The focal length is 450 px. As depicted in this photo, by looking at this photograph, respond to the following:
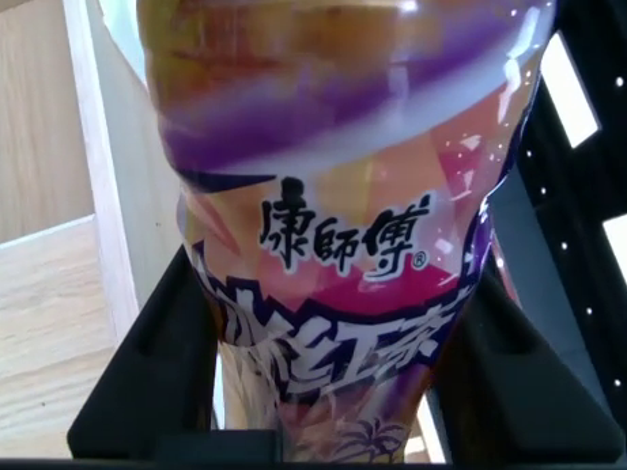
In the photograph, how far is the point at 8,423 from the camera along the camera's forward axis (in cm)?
26.7

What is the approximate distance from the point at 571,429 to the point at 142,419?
0.211 feet

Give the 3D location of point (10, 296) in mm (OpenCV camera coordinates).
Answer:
(-202, 41, 282)

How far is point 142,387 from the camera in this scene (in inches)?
2.76

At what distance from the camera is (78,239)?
0.279 meters

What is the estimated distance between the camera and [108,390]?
0.226 feet

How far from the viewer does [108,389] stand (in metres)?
0.069

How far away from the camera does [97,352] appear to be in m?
0.264

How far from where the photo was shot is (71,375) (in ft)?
0.870

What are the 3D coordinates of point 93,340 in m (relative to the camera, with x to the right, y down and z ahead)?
(-0.136, 0.065, 0.265)

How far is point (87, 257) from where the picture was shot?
0.276 metres

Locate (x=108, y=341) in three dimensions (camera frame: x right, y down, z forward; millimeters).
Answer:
(-126, 65, 263)

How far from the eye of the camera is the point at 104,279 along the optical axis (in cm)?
27.2
